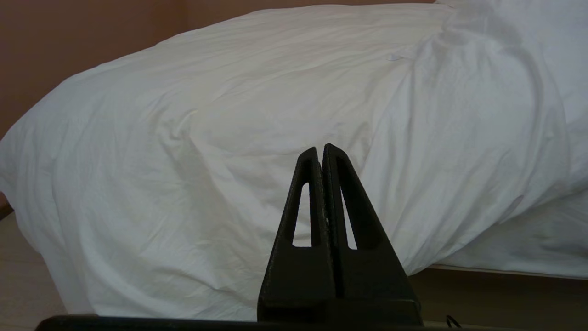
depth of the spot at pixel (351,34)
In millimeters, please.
around 939 millimeters
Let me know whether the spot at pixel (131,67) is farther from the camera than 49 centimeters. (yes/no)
yes
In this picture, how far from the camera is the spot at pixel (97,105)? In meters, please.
around 0.537 meters
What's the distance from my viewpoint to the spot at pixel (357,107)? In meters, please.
around 0.472 meters
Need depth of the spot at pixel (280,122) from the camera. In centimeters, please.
around 47.5 centimeters
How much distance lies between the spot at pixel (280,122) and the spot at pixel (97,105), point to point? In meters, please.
around 0.349 meters
